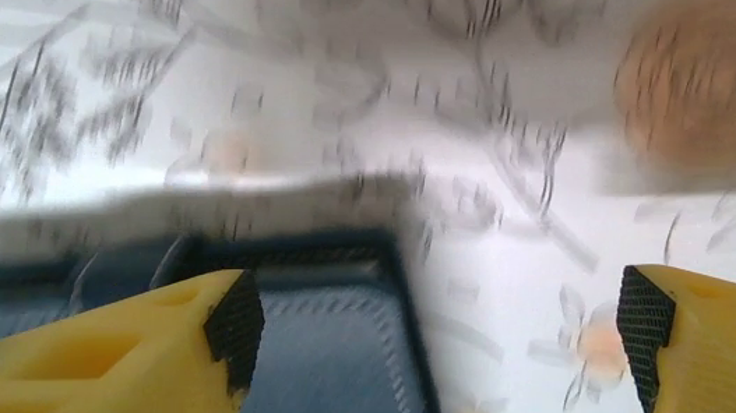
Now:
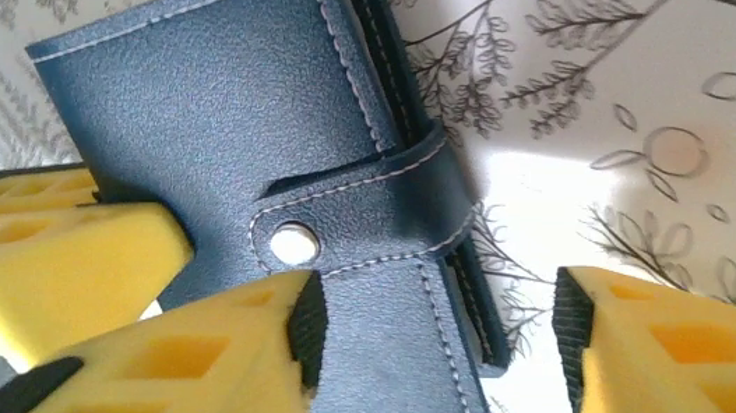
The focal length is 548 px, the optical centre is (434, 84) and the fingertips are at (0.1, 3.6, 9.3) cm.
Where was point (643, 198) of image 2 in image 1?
[211, 193]
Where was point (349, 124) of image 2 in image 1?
out of view
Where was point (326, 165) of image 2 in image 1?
out of view
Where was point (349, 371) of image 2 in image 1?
out of view
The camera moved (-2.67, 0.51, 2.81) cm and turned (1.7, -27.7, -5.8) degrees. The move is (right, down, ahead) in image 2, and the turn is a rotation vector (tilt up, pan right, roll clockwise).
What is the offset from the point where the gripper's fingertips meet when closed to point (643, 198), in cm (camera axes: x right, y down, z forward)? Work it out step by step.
Match in image 1: (211, 193)
Lens distortion: small
With the camera's turn undone = (211, 193) rotated by (-1.7, 27.7, 5.8) degrees = (477, 193)
Disparity in x = 477 − 643 = -166 px
Pixels from centre = 477 − 434 = 43 px
Depth = (focal length × move right − pixels from centre × move ahead) ÷ disparity = (548 × (-2.67) − 43 × 2.81) ÷ (-166) = (-1463.16 − 120.83) ÷ (-166) = -1583.99 ÷ (-166) = 9.5 cm
Right of the camera = (x − centre x) × depth ÷ focal length = (643 − 434) × 9.5 ÷ 548 = 3.6 cm
Down from the camera = (y − centre y) × depth ÷ focal length = (198 − 84) × 9.5 ÷ 548 = 2.0 cm
Offset = (right, down, depth) − fingertips = (3.6, 2.0, 9.5) − (0.1, 3.6, 9.3) = (3.5, -1.6, 0.2) cm
Would the fingertips close on that exact spot? maybe
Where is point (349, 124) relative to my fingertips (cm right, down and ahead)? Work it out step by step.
Match in image 1: out of view, so can't triangulate
Depth ≈ 9.9 cm
Right of the camera = (x − centre x) × depth ÷ focal length = (349 − 434) × 9.9 ÷ 548 = -1.5 cm
Down from the camera = (y − centre y) × depth ÷ focal length = (124 − 84) × 9.9 ÷ 548 = 0.7 cm
Offset = (right, down, depth) − fingertips = (-1.5, 0.7, 9.9) − (0.1, 3.6, 9.3) = (-1.6, -2.9, 0.6) cm
Would the fingertips close on that exact spot? no
